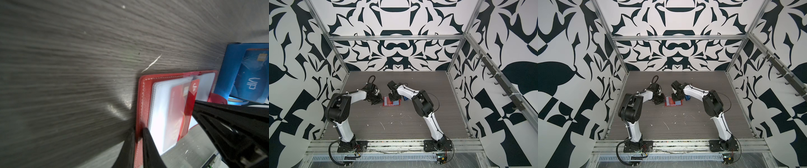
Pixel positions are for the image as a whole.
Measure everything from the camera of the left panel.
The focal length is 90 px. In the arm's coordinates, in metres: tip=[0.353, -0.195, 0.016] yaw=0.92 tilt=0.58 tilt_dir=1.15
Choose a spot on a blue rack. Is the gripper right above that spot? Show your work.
Blue rack: at (227, 69)
Spot straight below the gripper: (135, 135)
Offset right in the image ≈ 0.190 m
Offset up in the image ≈ 0.041 m
Image right, in the arm's axes = (cos(yaw), sin(yaw)) = (cos(0.92), sin(0.92)) = (0.606, 0.796)
Image up, in the arm's axes = (-sin(yaw), cos(yaw)) = (-0.796, 0.606)
Move = offset right * image right + offset up * image up = 0.190 * (0.606, 0.796) + 0.041 * (-0.796, 0.606) = (0.083, 0.176) m
Goal = tip + move = (0.353, -0.195) + (0.083, 0.176) = (0.436, -0.019) m
Length of the move = sqrt(0.083^2 + 0.176^2) = 0.195 m
Lined up (within 0.02 m)? 0.195 >= 0.02, so no
